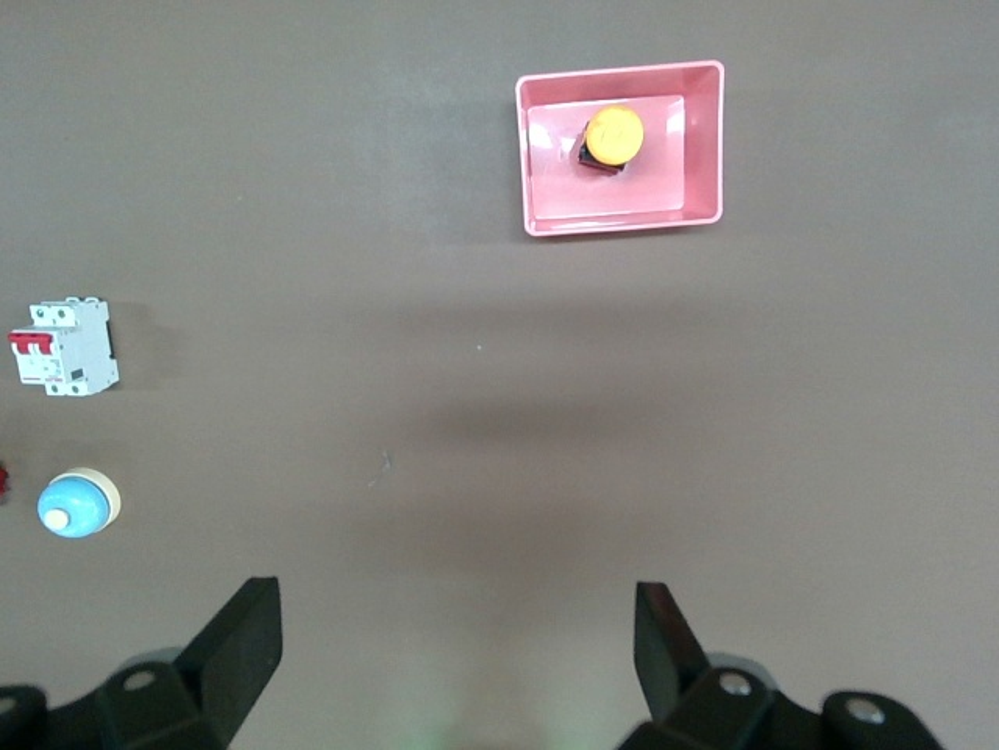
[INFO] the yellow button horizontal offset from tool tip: right by 9.0 cm
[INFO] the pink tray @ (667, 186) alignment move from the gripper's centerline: right by 14.9 cm / up by 17.7 cm
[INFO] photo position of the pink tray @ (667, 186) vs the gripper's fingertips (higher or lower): higher
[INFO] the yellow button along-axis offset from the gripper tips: 27.0 cm
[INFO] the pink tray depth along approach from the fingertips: 35.5 cm
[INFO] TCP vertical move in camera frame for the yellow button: up
